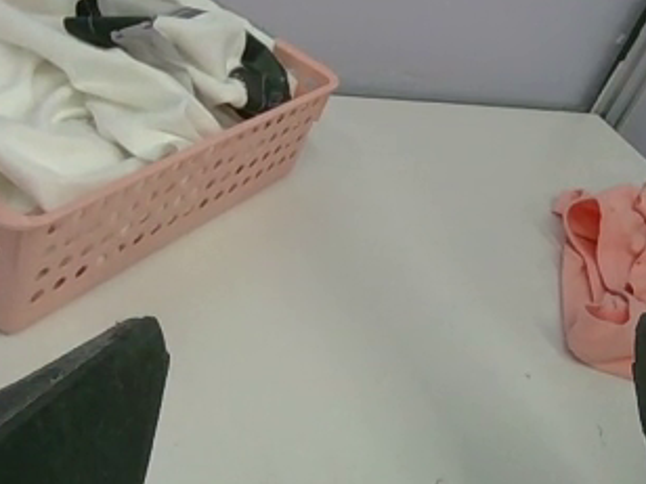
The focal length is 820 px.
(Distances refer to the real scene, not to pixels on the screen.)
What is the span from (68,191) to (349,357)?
0.603 feet

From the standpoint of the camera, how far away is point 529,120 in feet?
2.822

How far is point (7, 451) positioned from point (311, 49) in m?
0.701

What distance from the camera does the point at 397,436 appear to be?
0.455m

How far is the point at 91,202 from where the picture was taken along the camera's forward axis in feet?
1.342

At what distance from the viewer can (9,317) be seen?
41.8 cm

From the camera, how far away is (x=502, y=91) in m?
0.912

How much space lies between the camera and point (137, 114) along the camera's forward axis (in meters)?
0.490

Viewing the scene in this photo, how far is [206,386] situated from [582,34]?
66.1cm

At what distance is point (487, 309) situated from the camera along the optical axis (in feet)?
1.878

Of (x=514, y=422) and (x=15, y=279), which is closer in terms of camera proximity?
(x=15, y=279)

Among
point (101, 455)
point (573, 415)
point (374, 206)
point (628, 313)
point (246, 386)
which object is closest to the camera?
point (101, 455)

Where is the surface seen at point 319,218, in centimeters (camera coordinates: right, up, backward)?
(-0.1, 1.7, -59.3)

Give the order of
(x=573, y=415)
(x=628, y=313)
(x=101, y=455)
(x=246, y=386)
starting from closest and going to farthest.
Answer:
(x=101, y=455), (x=246, y=386), (x=573, y=415), (x=628, y=313)

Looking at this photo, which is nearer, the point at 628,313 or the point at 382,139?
the point at 628,313

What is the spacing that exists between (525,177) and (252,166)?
0.309 meters

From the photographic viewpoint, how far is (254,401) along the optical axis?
0.444 meters

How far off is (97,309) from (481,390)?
232mm

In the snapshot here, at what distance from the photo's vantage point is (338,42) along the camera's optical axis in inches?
30.36

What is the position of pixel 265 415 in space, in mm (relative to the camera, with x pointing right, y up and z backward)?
(-29, -92, -438)

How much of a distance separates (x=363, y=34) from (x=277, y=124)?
273 millimetres

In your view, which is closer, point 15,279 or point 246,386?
point 15,279

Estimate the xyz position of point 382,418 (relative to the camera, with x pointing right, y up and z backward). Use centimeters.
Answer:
(3.4, -9.9, -46.3)
